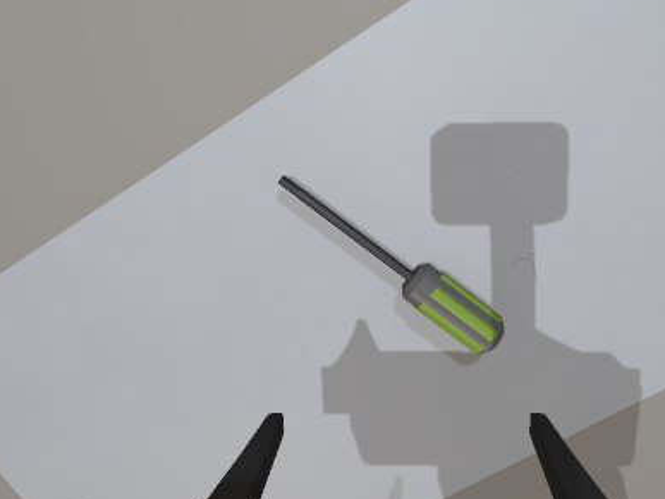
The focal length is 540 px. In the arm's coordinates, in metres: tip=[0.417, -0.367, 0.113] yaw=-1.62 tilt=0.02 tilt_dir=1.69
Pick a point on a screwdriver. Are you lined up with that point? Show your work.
Screwdriver: pixel (425, 286)
Spot straight below the gripper: (410, 282)
Offset right in the picture ~ 0.007 m
Offset up in the picture ~ -0.001 m
Picture right, in the arm's axes = (cos(yaw), sin(yaw)) = (cos(-1.62), sin(-1.62)) = (-0.049, -0.999)
Picture up, in the arm's axes = (-sin(yaw), cos(yaw)) = (0.999, -0.049)
Move = offset right * picture right + offset up * picture up = 0.007 * (-0.049, -0.999) + (-0.001) * (0.999, -0.049) = (-0.001, -0.007) m
Target = tip + move = (0.417, -0.367) + (-0.001, -0.007) = (0.416, -0.374) m
Distance to move = sqrt((-0.001)**2 + (-0.007)**2) = 0.007 m
Lined up (within 0.02 m)? 0.007 < 0.02, so yes
